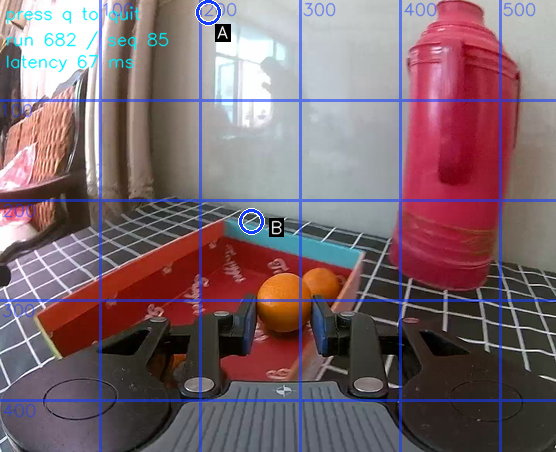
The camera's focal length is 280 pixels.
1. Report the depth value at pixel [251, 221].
roughly 51.1 cm
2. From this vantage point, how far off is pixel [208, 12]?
roughly 52.5 cm
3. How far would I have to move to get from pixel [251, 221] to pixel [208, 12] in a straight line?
roughly 50.5 cm
